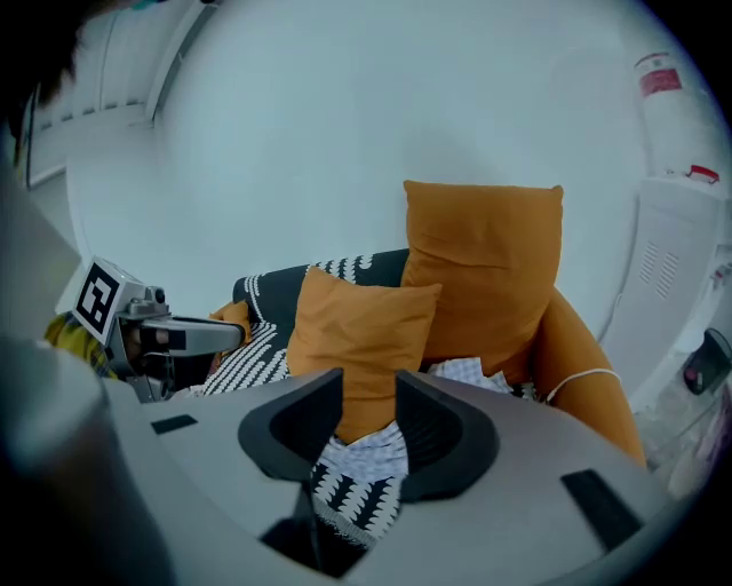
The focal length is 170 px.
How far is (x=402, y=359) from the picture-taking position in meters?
0.299

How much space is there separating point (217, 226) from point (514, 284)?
4.946ft

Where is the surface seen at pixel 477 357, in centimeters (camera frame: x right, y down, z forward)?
(25.8, 16.5, 34.4)

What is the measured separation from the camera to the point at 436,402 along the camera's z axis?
0.239 feet

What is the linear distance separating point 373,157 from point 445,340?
0.548m

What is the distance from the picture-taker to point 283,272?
81.1 cm

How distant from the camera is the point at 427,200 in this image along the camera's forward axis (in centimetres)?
37.6

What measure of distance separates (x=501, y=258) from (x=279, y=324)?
102.4 centimetres

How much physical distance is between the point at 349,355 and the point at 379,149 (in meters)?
0.561

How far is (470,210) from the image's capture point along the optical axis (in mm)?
322

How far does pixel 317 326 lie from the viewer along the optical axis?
1.540ft

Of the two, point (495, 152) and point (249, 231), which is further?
point (249, 231)

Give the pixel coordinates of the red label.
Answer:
(660, 81)

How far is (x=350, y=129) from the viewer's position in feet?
1.392

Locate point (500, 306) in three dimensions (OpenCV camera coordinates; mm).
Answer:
(283, 41, 311)

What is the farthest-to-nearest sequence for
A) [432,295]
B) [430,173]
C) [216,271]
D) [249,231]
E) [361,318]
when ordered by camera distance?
1. [216,271]
2. [249,231]
3. [430,173]
4. [361,318]
5. [432,295]

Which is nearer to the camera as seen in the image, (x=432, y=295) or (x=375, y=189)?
(x=432, y=295)

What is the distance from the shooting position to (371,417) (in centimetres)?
29.3
